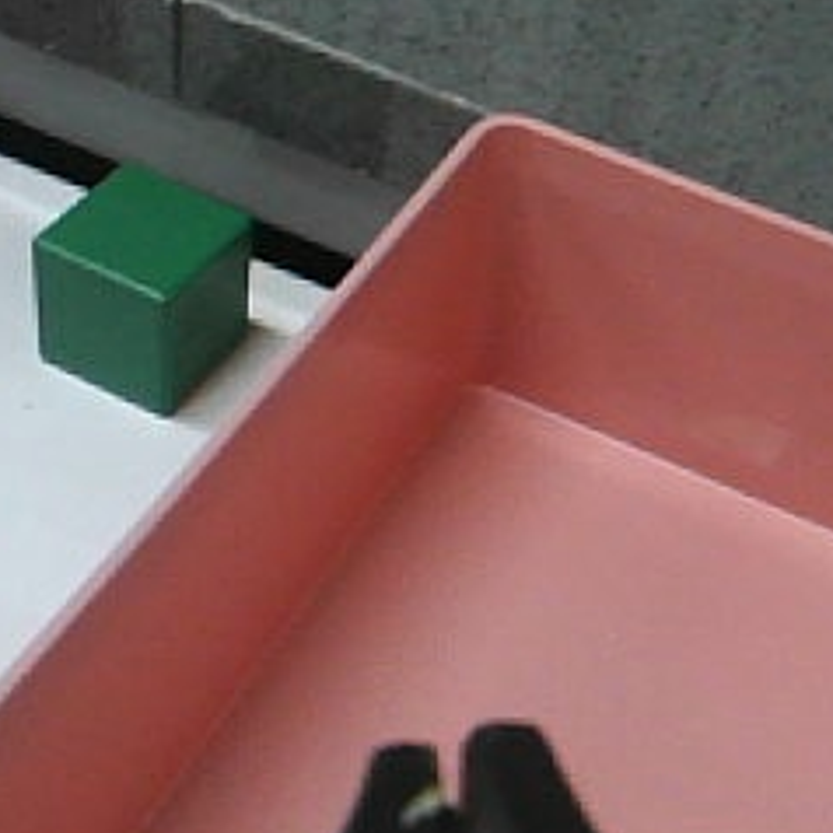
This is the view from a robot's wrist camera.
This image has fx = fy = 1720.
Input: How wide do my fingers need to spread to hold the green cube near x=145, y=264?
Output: about 0.073 metres
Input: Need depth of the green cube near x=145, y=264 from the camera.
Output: about 0.510 metres
